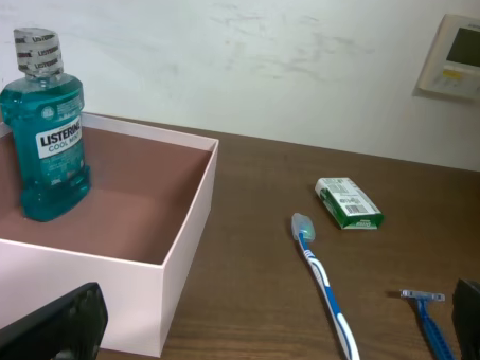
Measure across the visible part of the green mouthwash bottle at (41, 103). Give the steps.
Real span ≈ 17.3 cm
Opposite edges: (35, 28), (51, 218)
Span in pixels = √((51 − 35)² + (218 − 28)²) = 191 px
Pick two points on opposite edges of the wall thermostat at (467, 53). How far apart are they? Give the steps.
Real span ≈ 12.7 cm
Opposite edges: (459, 96), (475, 19)
Span in pixels = √((475 − 459)² + (96 − 19)²) = 79 px
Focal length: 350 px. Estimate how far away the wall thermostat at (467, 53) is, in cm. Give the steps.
Distance from the camera = focal length × real span ÷ span in pixels = 350 × 12.7 ÷ 79 = 56.3 cm
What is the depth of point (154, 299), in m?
0.22
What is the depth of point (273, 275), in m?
0.34
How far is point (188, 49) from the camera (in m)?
0.55
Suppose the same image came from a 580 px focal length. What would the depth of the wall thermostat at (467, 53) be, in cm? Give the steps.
Distance from the camera = focal length × real span ÷ span in pixels = 580 × 12.7 ÷ 79 = 93.2 cm
